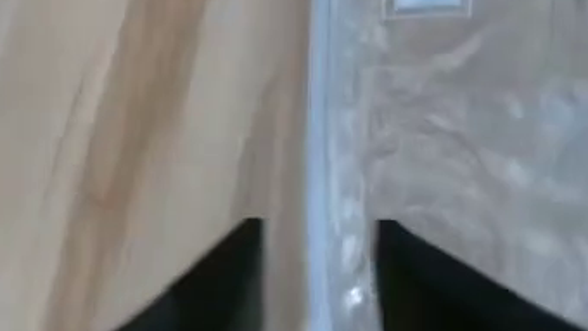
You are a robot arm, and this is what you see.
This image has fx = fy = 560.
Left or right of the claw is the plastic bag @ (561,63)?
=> right
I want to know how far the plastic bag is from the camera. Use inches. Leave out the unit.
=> 6.4
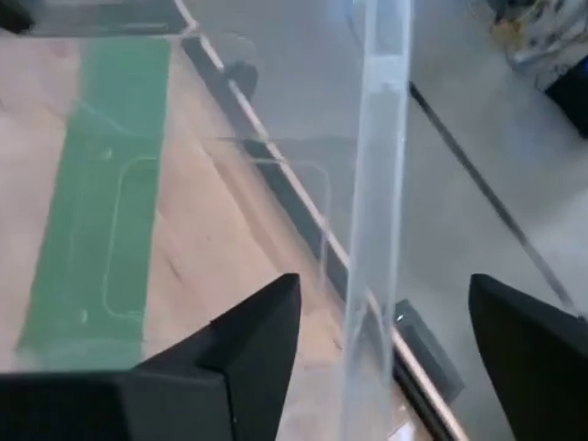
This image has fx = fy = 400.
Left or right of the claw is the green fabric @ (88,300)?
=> left
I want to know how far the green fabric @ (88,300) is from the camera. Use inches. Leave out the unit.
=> 15.7
